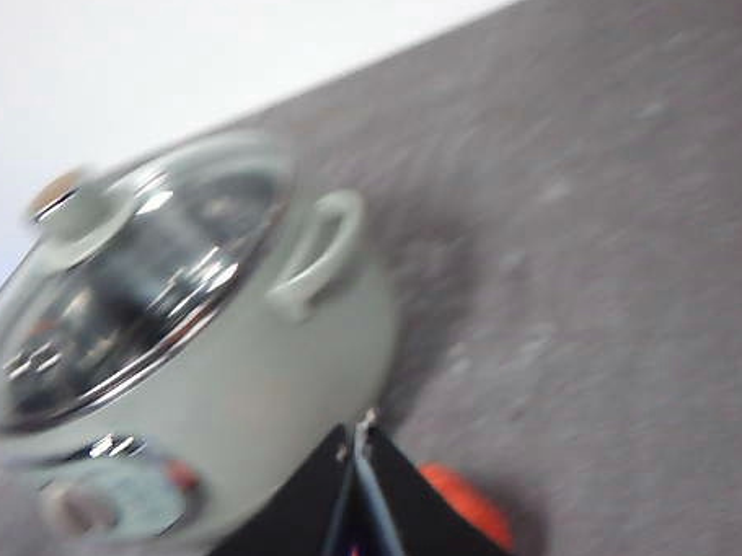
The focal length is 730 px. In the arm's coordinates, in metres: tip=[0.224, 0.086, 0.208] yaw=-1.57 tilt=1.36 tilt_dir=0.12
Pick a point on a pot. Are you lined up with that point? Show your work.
Pot: pixel (230, 387)
Spot straight below the gripper: below the picture
Offset right in the picture: about -0.118 m
Offset up in the picture: about 0.170 m
Picture right, in the arm's axes = (cos(yaw), sin(yaw)) = (cos(-1.57), sin(-1.57)) = (0.001, -1.000)
Picture up, in the arm's axes = (-sin(yaw), cos(yaw)) = (1.000, 0.001)
Move = offset right * picture right + offset up * picture up = -0.118 * (0.001, -1.000) + 0.170 * (1.000, 0.001) = (0.170, 0.118) m
Goal = tip + move = (0.224, 0.086) + (0.170, 0.118) = (0.394, 0.204) m
Distance to move = sqrt(0.170^2 + 0.118^2) = 0.207 m
Lined up (within 0.02 m)? 0.207 >= 0.02, so no
